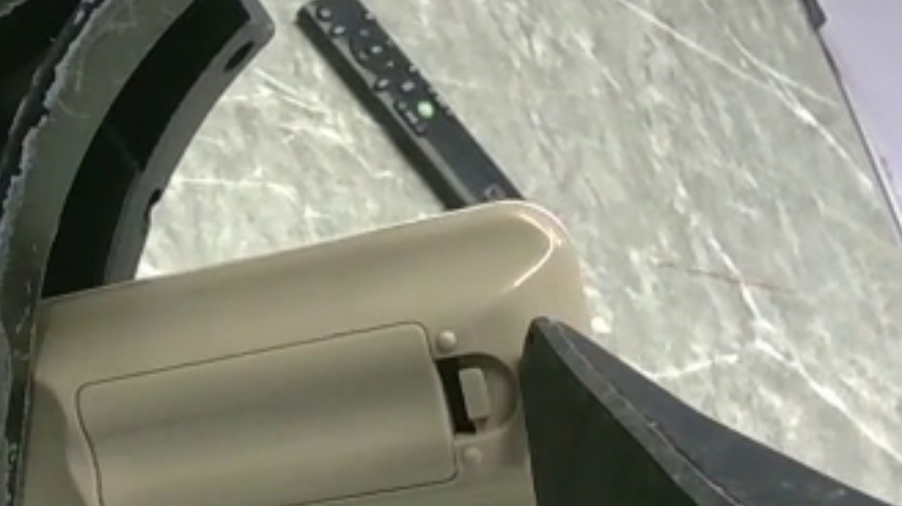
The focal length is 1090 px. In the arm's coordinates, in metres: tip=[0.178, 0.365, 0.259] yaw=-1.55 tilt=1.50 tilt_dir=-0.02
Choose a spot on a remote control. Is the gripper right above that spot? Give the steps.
Remote control: at (361, 50)
Spot straight below the gripper: (221, 393)
Gap right in the image ≈ 0.143 m
Gap up in the image ≈ 0.314 m
Image right, in the arm's axes = (cos(yaw), sin(yaw)) = (cos(-1.55), sin(-1.55)) = (0.021, -1.000)
Image up, in the arm's axes = (-sin(yaw), cos(yaw)) = (1.000, 0.021)
Move = gap right × image right + gap up × image up = 0.143 × (0.021, -1.000) + 0.314 × (1.000, 0.021) = (0.317, -0.136) m
New position = tip + move = (0.178, 0.365) + (0.317, -0.136) = (0.495, 0.229) m
Length of the move = √(0.317² + (-0.136)²) = 0.345 m
Lined up (within 0.02 m)? 0.345 ≥ 0.02, so no
